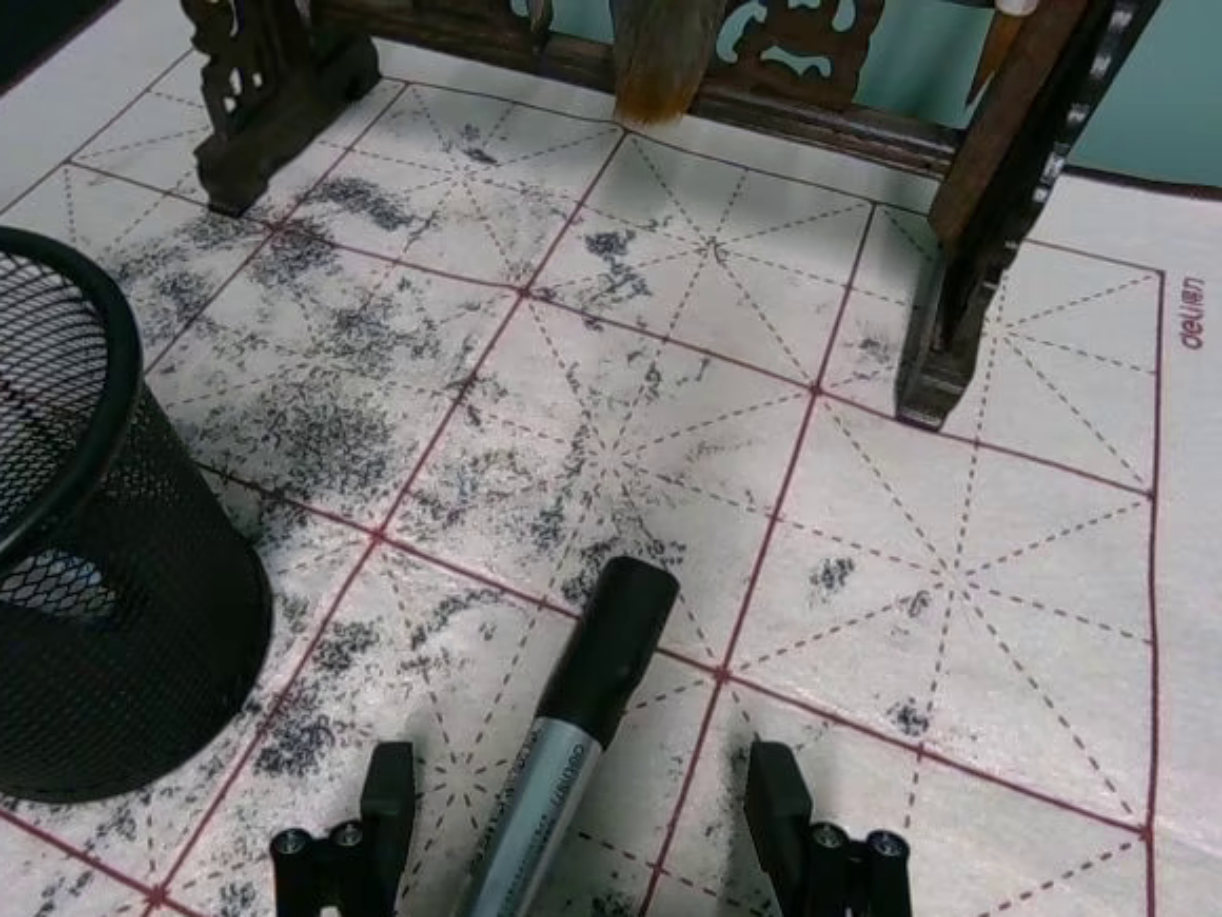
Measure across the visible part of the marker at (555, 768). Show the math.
Actual span: about 1.6 cm
Edges: (525, 754), (589, 785)
Span in pixels = sqrt((589 - 525)^2 + (785 - 754)^2) = 71 px
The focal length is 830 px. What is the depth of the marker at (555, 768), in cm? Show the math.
Depth = focal length * actual span / span in pixels = 830 * 1.6 / 71 = 18.7 cm
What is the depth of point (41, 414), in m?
0.195
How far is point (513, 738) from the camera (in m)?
0.199
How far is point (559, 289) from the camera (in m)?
0.278
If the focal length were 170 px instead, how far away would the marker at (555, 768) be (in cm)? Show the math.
Depth = focal length * actual span / span in pixels = 170 * 1.6 / 71 = 3.8 cm
